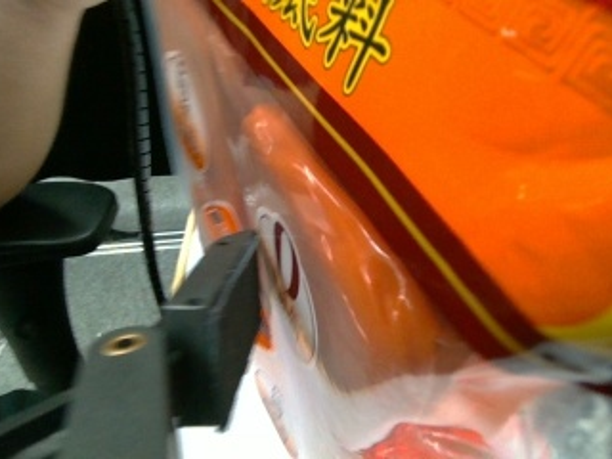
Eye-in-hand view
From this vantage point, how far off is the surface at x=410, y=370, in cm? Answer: 7.3cm
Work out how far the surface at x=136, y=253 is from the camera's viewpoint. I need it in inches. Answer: 50.8in
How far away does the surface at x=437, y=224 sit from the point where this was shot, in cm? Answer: 6.0cm
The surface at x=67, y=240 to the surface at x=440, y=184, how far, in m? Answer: 0.360m
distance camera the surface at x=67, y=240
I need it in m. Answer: 0.351m
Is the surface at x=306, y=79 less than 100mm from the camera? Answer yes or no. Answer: Yes
